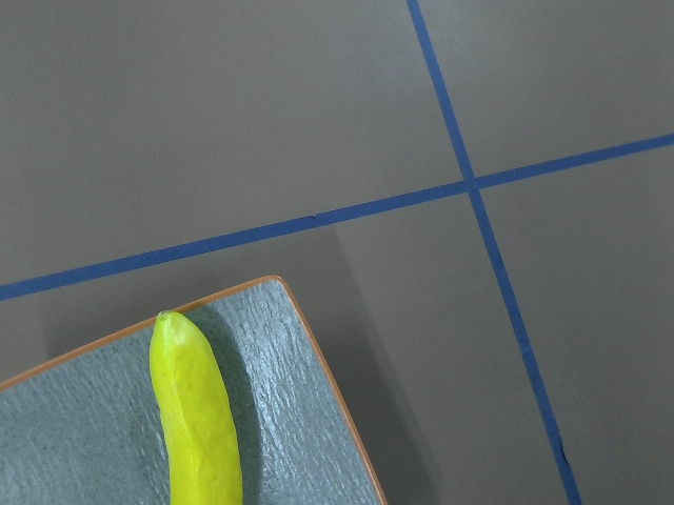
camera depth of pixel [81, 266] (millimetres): 344
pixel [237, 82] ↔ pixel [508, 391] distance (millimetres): 322
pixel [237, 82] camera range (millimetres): 388
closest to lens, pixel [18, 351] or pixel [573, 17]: pixel [18, 351]
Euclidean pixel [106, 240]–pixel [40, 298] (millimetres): 58
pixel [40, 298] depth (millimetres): 336
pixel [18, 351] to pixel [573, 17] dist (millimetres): 535
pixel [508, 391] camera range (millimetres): 377
